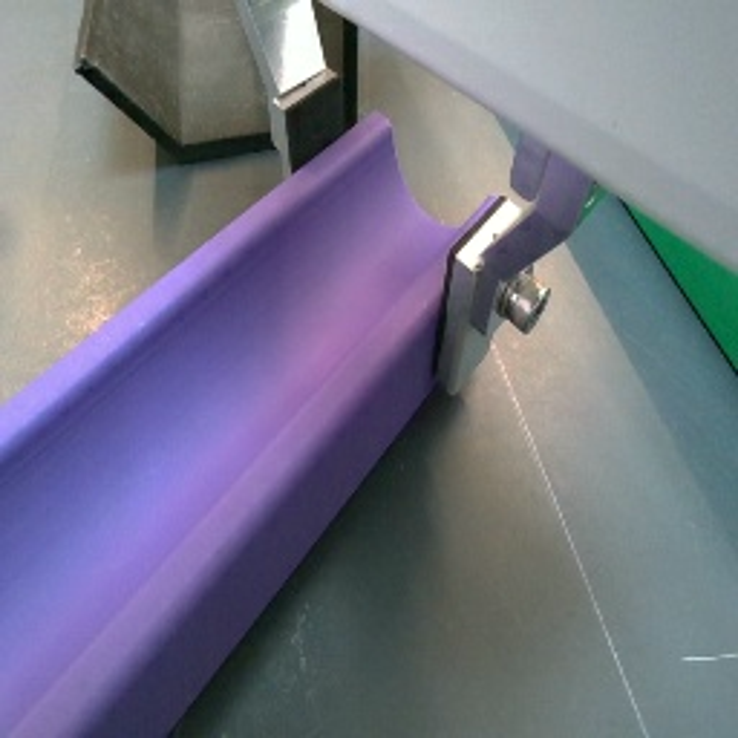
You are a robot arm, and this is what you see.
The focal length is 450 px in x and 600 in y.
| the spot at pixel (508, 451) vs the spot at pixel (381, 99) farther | The spot at pixel (381, 99). |
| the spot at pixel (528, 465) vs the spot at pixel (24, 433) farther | The spot at pixel (528, 465). |
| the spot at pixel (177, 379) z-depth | 12.8 cm. |
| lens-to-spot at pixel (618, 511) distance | 12.8 cm. |
